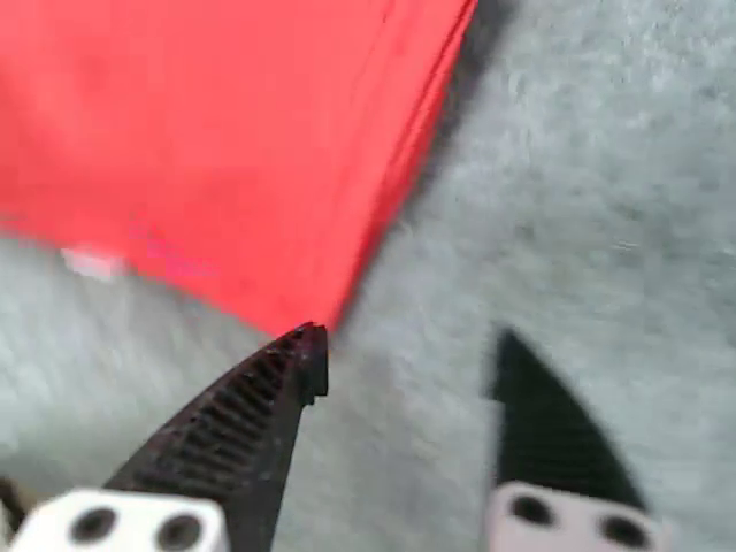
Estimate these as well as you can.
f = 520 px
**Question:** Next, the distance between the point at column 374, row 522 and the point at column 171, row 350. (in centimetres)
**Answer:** 10.9 cm

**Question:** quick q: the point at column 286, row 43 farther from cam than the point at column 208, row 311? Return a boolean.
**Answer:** false

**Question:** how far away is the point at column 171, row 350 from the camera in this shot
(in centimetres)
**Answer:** 20.2 cm

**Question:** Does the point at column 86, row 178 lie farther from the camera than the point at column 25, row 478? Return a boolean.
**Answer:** false

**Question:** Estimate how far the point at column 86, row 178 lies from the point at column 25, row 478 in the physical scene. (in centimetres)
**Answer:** 13.8 cm

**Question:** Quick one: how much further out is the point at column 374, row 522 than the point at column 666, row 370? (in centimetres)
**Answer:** 3.3 cm

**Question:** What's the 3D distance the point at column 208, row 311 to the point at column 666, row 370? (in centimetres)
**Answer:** 16.6 cm

